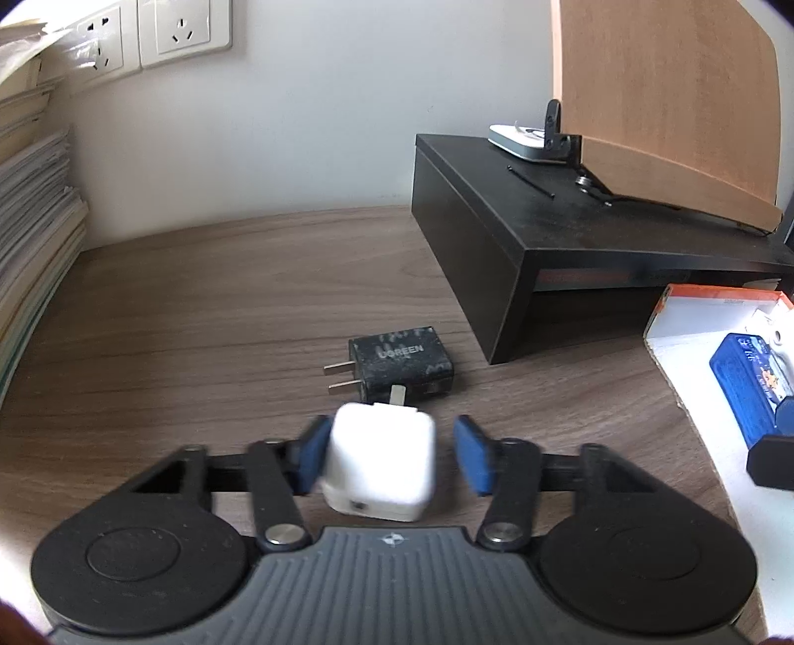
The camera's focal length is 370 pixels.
* **distance between the black plug adapter @ (x=412, y=359) and the white charger @ (x=378, y=473):** 6.7 cm.
* **the white charger @ (x=378, y=473) width, estimated:** 3.8 cm.
* **the white charger @ (x=378, y=473) range from camera:** 11.9 cm.
* **lens-to-black plug adapter @ (x=412, y=359) distance:** 17.5 cm.
